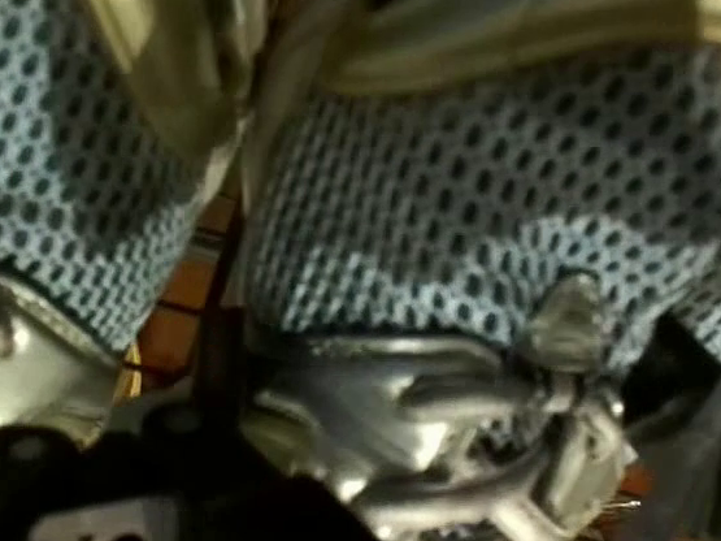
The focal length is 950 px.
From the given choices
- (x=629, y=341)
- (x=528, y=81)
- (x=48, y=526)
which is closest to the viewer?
(x=48, y=526)

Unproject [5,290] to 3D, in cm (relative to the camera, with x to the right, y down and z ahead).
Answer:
(-5.2, 0.3, 13.5)

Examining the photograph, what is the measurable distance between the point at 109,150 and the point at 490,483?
0.247ft

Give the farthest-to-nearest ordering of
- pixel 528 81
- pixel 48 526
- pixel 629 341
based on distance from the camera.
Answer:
pixel 629 341 → pixel 528 81 → pixel 48 526

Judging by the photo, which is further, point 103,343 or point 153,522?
point 103,343

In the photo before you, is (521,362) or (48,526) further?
(521,362)

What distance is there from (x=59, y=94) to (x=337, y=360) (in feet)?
0.181

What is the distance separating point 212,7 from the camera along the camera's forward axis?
0.121 m

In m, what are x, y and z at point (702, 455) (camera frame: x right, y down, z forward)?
(0.047, 0.026, 0.138)

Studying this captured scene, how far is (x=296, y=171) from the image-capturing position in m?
0.138

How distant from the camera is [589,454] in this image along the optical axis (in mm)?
150

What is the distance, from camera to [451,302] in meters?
0.138

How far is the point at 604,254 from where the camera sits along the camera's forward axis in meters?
0.134

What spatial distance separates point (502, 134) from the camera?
0.126m

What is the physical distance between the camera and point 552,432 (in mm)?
148

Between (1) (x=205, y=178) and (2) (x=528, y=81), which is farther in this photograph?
(1) (x=205, y=178)

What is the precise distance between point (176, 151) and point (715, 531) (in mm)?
91

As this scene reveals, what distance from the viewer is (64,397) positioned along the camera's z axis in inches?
6.03

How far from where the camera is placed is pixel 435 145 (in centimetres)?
12.8

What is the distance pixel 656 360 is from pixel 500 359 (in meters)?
0.025

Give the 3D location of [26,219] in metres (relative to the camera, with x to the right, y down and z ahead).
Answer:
(-0.048, -0.007, 0.131)

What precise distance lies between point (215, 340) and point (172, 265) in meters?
0.025
